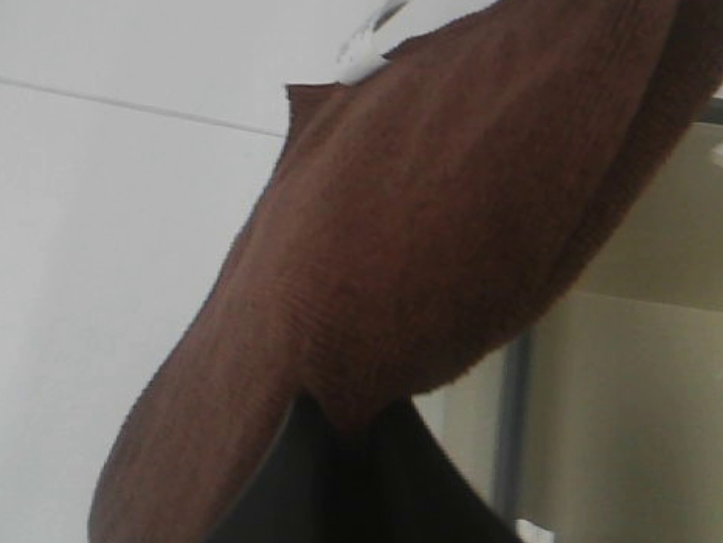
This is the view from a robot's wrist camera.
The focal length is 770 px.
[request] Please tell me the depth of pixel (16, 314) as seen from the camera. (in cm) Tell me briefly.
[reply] From the viewpoint of this photo, pixel (16, 314) is 46.1 centimeters away.
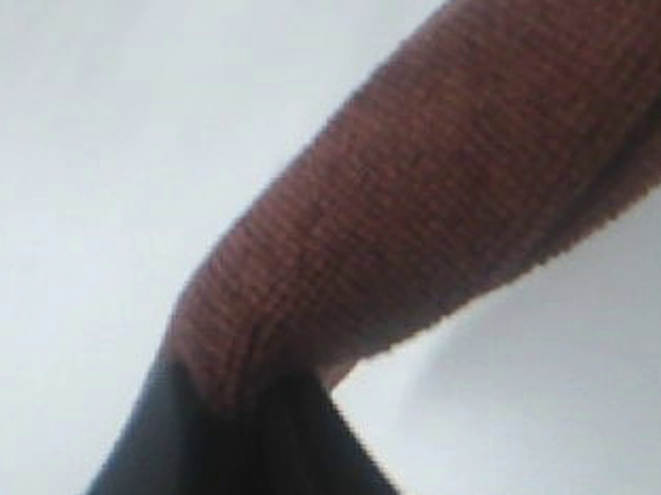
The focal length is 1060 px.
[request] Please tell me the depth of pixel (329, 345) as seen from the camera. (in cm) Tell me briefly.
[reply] From the viewpoint of this photo, pixel (329, 345) is 11.0 centimeters away.
